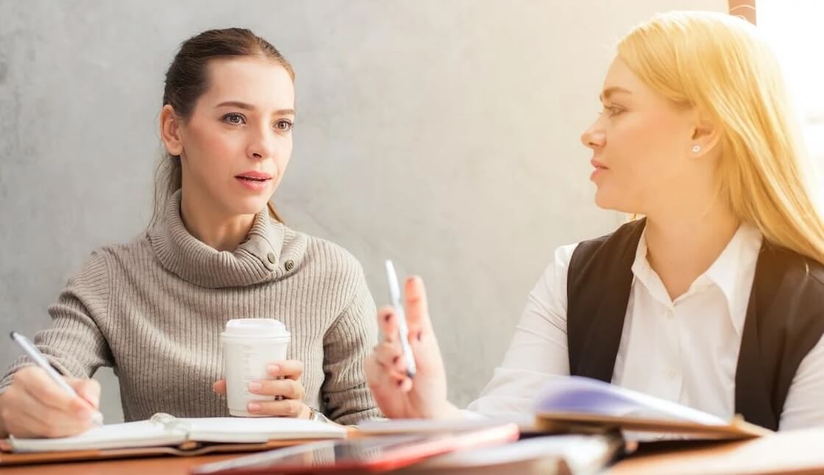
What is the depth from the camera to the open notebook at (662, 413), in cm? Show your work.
Edge pixels: (534, 415), (772, 431)
Actual size across the line of sight ≈ 20.1 cm
Size in pixels = √((772 - 534)² + (431 - 415)²) = 239 px
Focal length ≈ 1860 px
Depth = focal length × actual size / size in pixels = 1860 × 20.1 / 239 = 156.4 cm
